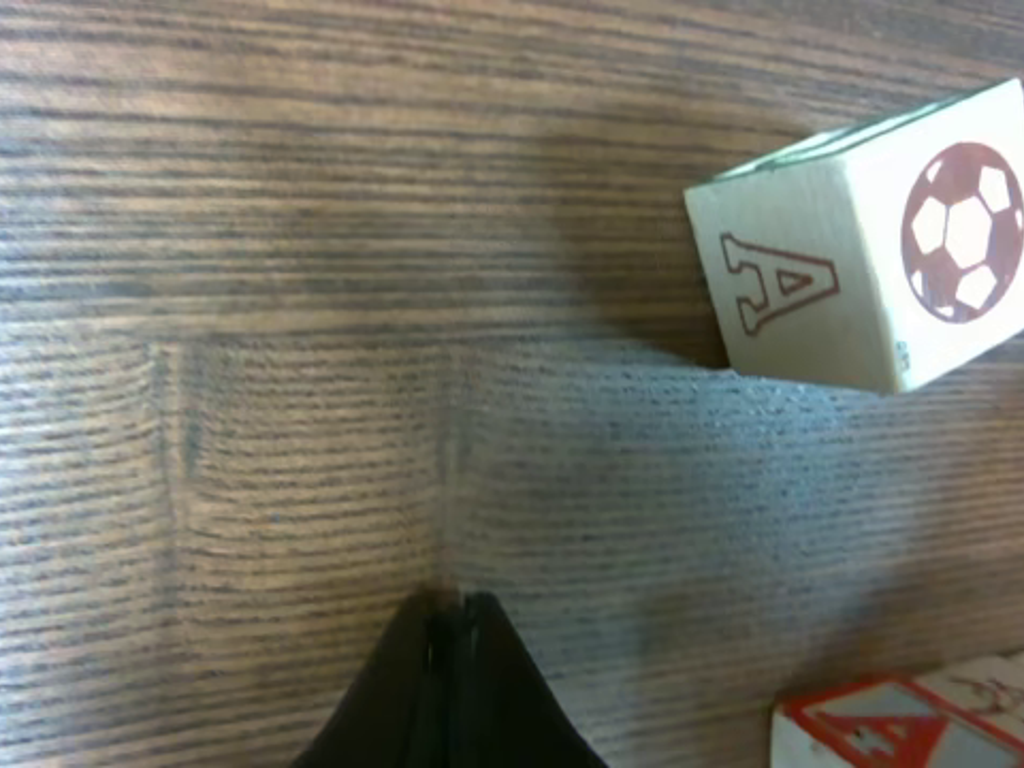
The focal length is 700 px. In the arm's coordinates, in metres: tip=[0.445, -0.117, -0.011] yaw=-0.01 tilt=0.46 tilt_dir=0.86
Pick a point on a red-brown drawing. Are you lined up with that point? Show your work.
Red-brown drawing: pixel (965, 222)
Going straight down, the gripper lands at: (434, 615)
Error right in the picture ≈ 0.057 m
Error up in the picture ≈ 0.056 m
Picture right, in the arm's axes = (cos(yaw), sin(yaw)) = (cos(-0.01), sin(-0.01)) = (1.000, -0.010)
Picture up, in the arm's axes = (-sin(yaw), cos(yaw)) = (0.010, 1.000)
Move = error right * picture right + error up * picture up = 0.057 * (1.000, -0.010) + 0.056 * (0.010, 1.000) = (0.058, 0.055) m
Goal = tip + move = (0.445, -0.117) + (0.058, 0.055) = (0.503, -0.062) m
Distance to move = sqrt(0.058^2 + 0.055^2) = 0.080 m
Lined up (within 0.02 m)? 0.080 >= 0.02, so no
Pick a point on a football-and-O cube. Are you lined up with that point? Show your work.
Football-and-O cube: pixel (873, 244)
Going straight down, the gripper lands at: (434, 615)
Error right in the picture ≈ 0.044 m
Error up in the picture ≈ 0.052 m
Picture right, in the arm's axes = (cos(yaw), sin(yaw)) = (cos(-0.01), sin(-0.01)) = (1.000, -0.010)
Picture up, in the arm's axes = (-sin(yaw), cos(yaw)) = (0.010, 1.000)
Move = error right * picture right + error up * picture up = 0.044 * (1.000, -0.010) + 0.052 * (0.010, 1.000) = (0.045, 0.052) m
Goal = tip + move = (0.445, -0.117) + (0.045, 0.052) = (0.490, -0.065) m
Distance to move = sqrt(0.045^2 + 0.052^2) = 0.069 m
Lined up (within 0.02 m)? 0.069 >= 0.02, so no
